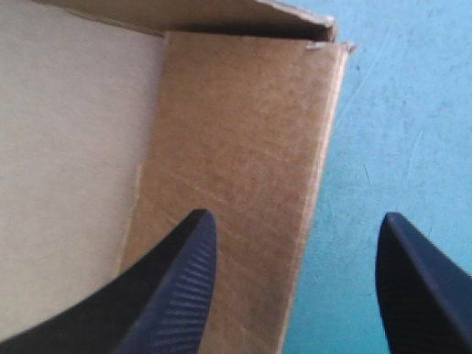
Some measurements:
Query: The box at 116,146 sideways from the fingers: how far?
A) right 88 mm
B) left 88 mm
Result: B
Query: Work out how far the box at 116,146 is from the camera's viewpoint.
A) 224 mm
B) 68 mm
C) 124 mm
Result: A
